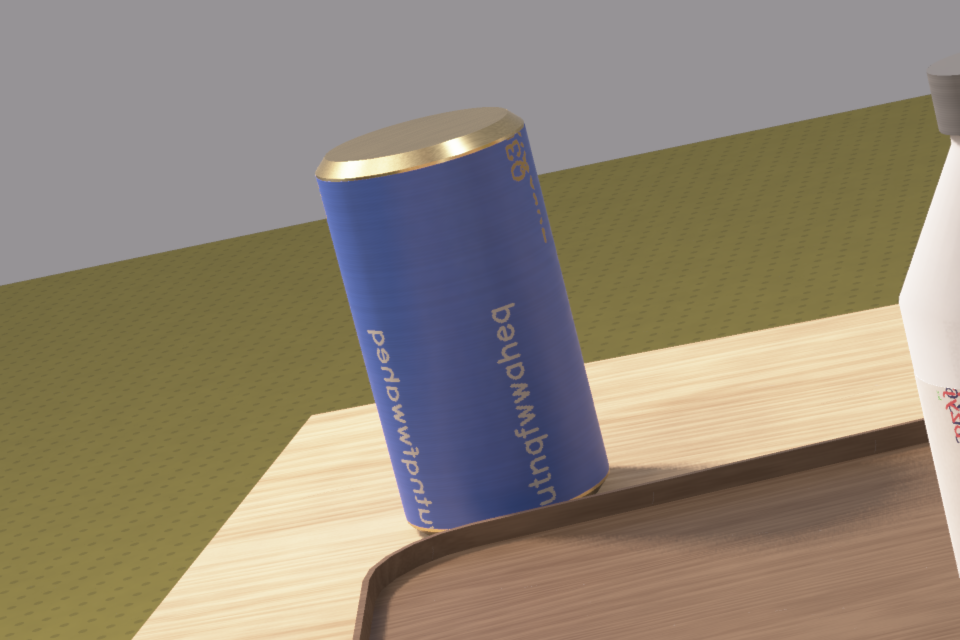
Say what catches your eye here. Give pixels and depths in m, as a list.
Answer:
- can (463,317): 0.930 m

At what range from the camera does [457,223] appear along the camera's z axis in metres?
0.924

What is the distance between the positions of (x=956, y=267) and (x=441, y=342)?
310mm

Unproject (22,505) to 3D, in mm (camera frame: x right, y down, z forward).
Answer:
(-619, 251, 4198)

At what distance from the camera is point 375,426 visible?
111.5 centimetres

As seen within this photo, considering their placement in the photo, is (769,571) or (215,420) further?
(215,420)

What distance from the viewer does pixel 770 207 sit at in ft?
15.926

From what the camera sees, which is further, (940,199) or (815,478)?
(815,478)

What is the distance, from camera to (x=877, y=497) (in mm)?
884

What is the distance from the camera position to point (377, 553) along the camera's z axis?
96.3cm

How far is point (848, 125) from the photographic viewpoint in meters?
5.336

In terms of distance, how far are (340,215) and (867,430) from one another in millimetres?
177

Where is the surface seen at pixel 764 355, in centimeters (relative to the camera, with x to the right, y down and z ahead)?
(9.9, 1.2, 107.7)

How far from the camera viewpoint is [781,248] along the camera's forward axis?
14.973 feet

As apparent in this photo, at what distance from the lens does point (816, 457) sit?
3.035 ft

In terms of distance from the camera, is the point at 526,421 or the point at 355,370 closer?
the point at 526,421

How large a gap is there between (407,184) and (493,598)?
0.421ft

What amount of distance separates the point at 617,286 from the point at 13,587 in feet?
3.800
